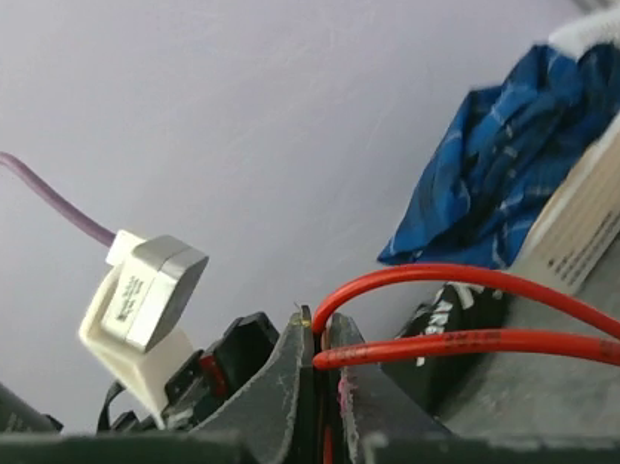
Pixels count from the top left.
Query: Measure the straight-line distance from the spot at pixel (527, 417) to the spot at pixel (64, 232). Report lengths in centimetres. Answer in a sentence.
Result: Measured point to point, the spot at pixel (527, 417) and the spot at pixel (64, 232) are 54.6 centimeters apart.
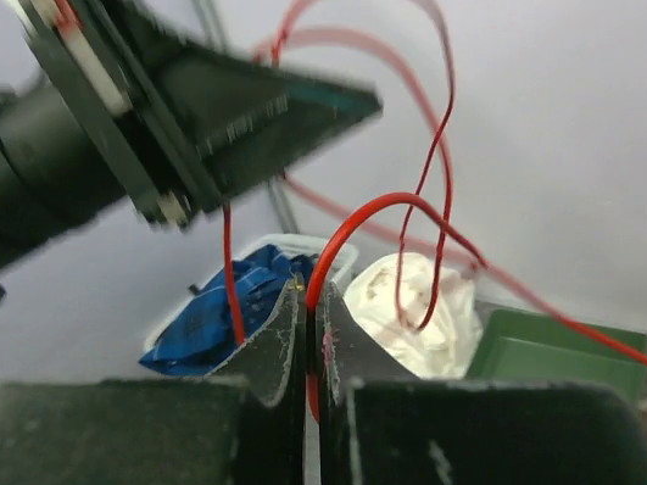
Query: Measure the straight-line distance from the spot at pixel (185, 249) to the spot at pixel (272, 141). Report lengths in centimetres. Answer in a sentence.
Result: Measured point to point, the spot at pixel (185, 249) and the spot at pixel (272, 141) are 72.4 centimeters apart.
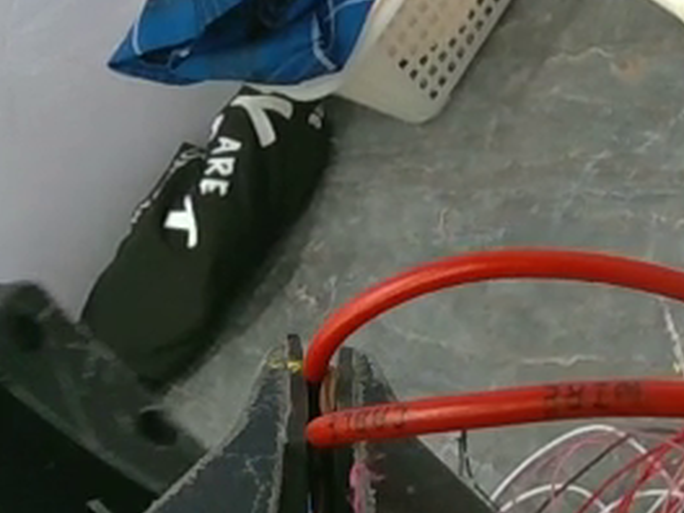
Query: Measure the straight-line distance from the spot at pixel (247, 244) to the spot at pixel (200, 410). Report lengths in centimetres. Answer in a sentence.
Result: Measured point to point, the spot at pixel (247, 244) and the spot at pixel (200, 410) are 11.6 centimeters apart.
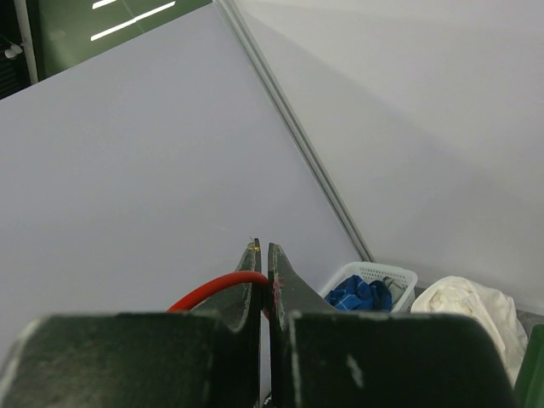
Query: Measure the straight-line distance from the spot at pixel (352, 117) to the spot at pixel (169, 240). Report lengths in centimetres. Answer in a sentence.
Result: Measured point to point, the spot at pixel (352, 117) and the spot at pixel (169, 240) are 51.4 centimeters apart.
